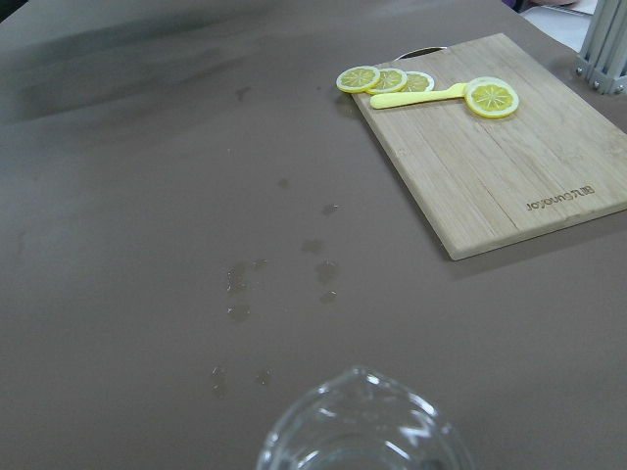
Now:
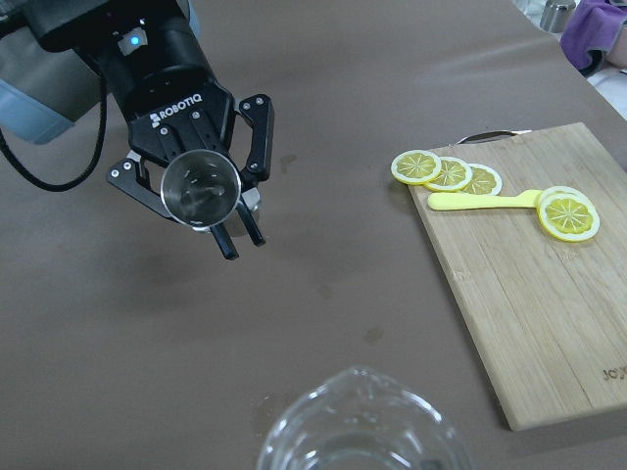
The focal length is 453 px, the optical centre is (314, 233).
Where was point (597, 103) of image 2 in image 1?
[516, 21]
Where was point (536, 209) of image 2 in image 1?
[464, 97]
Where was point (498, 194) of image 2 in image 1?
[431, 90]
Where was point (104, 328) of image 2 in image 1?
[81, 234]
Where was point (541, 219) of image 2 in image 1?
[468, 103]
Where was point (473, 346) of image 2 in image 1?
[417, 206]
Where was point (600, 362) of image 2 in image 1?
[523, 199]
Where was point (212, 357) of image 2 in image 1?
[184, 243]
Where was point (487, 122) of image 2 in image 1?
[420, 45]
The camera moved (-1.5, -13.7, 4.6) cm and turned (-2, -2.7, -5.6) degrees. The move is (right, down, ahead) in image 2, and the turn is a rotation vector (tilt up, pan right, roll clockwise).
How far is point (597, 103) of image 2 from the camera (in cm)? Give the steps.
Match in image 1: (516, 21)
Lens distortion: small
With the camera's turn undone = (516, 21) rotated by (2, 2.7, 5.6) degrees = (567, 19)
Shift in y = 19 − 103 = -84 px
Pixels from centre = 19 − 233 = -214 px
Depth = (focal length × move down − pixels from centre × move ahead) ÷ shift = (453 × (-13.7) − (-214) × 4.6) ÷ (-84) = (-6206.1 − (-984.4)) ÷ (-84) = -5221.7 ÷ (-84) = 62.2 cm
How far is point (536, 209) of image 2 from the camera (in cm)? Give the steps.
Match in image 1: (464, 97)
Lens distortion: small
With the camera's turn undone = (464, 97) rotated by (2, 2.7, 5.6) degrees = (504, 94)
Shift in y = 94 − 209 = -115 px
Pixels from centre = 94 − 233 = -139 px
Depth = (focal length × move down − pixels from centre × move ahead) ÷ shift = (453 × (-13.7) − (-139) × 4.6) ÷ (-115) = (-6206.1 − (-639.4)) ÷ (-115) = -5566.7 ÷ (-115) = 48.4 cm
